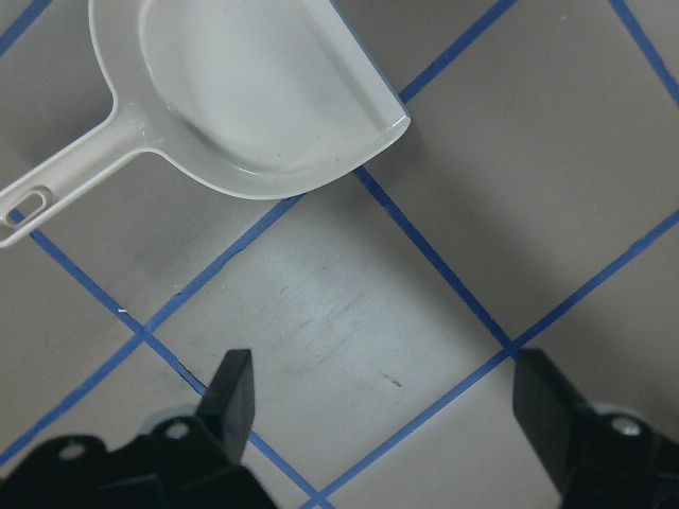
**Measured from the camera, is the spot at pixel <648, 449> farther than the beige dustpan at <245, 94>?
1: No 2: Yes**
1: No

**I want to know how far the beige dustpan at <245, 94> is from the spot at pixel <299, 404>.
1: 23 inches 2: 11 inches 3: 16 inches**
2: 11 inches

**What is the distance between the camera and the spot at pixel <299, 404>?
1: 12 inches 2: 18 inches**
2: 18 inches

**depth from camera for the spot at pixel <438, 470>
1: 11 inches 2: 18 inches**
2: 18 inches

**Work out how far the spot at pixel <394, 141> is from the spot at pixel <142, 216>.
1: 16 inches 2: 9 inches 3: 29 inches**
2: 9 inches

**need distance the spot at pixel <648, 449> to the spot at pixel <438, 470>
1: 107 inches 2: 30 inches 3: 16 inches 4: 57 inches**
3: 16 inches

